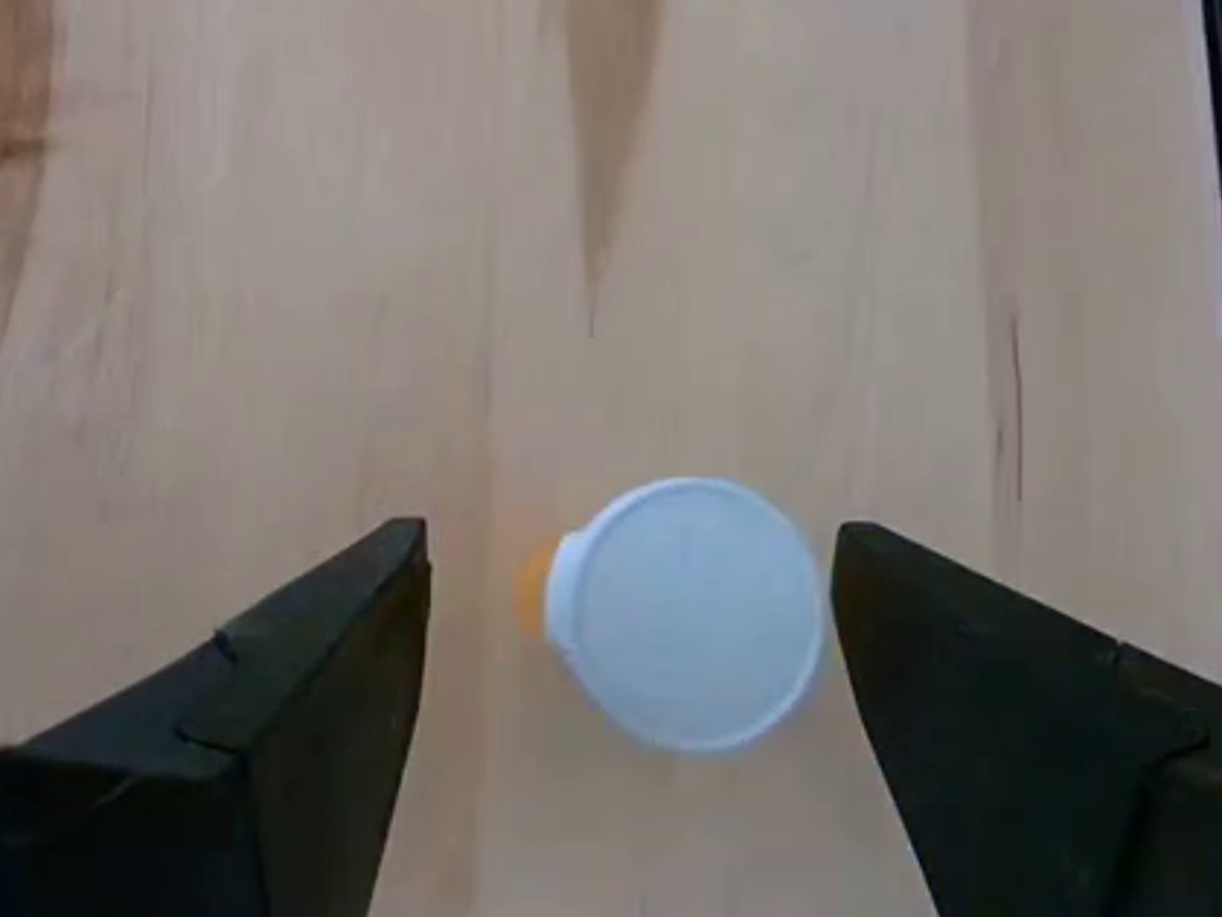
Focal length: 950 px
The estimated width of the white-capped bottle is 1 in.
